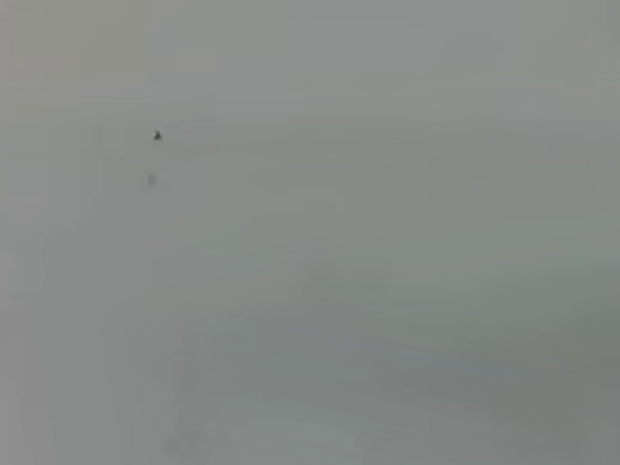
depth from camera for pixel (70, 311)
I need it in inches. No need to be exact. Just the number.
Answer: 21
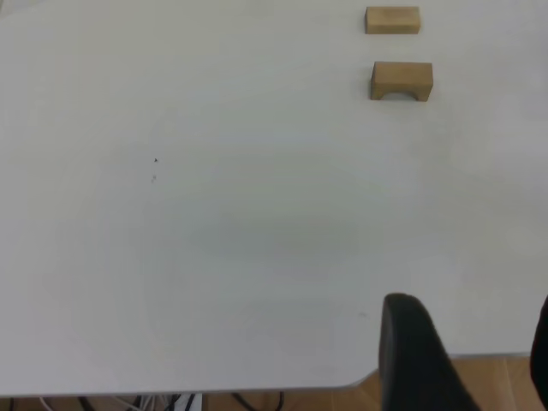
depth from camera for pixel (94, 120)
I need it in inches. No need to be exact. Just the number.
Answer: 23
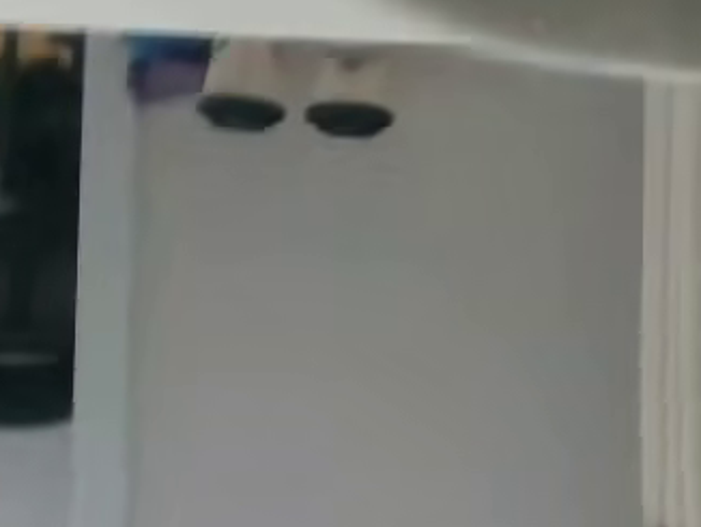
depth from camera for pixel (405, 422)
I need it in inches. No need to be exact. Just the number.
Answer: 56
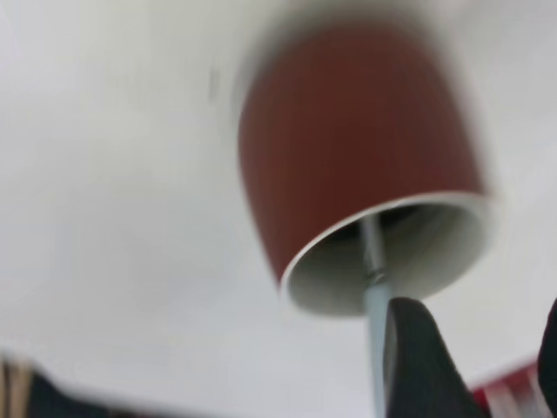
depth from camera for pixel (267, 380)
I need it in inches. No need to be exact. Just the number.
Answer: 23
